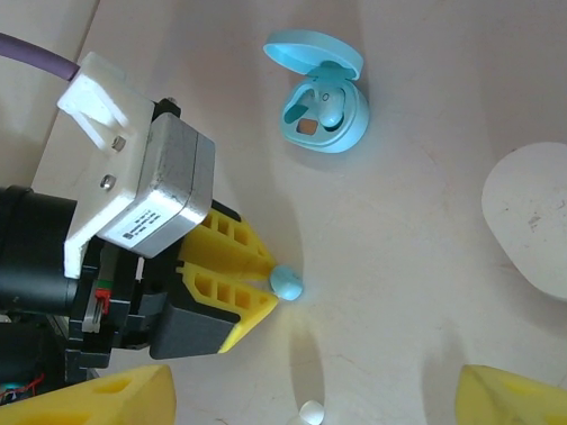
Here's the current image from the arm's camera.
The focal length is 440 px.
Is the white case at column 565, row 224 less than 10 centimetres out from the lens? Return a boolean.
false
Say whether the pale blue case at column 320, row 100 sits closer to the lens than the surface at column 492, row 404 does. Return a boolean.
false
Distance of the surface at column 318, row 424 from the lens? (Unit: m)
0.216
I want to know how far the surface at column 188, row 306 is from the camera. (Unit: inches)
7.8
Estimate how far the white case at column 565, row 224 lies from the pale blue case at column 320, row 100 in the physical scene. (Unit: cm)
14.1
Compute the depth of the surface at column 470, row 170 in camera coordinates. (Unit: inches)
7.6
